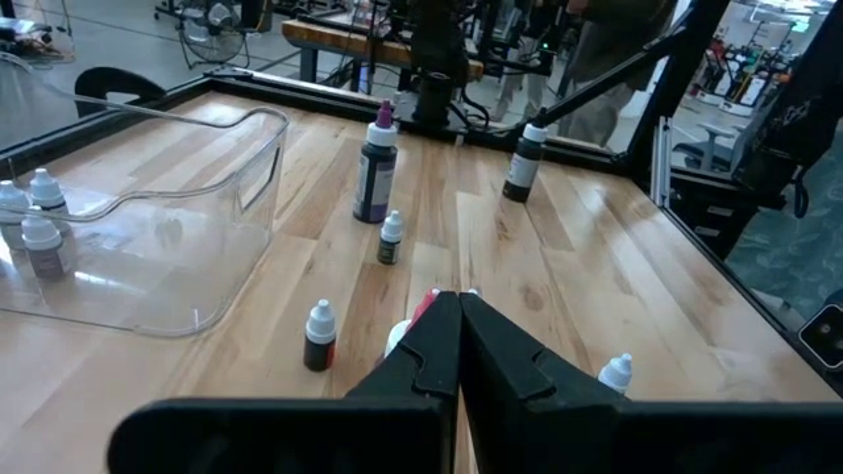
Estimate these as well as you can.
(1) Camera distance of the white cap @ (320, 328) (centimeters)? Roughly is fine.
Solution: Maybe 25 cm.
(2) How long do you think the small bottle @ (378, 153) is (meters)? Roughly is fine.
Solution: 0.12 m or so.
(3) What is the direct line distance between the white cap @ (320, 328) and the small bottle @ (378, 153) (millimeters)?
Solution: 198 mm
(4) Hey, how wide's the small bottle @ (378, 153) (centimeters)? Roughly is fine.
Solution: Just about 3 cm.
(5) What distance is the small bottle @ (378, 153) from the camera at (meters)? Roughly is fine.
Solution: Approximately 0.40 m.
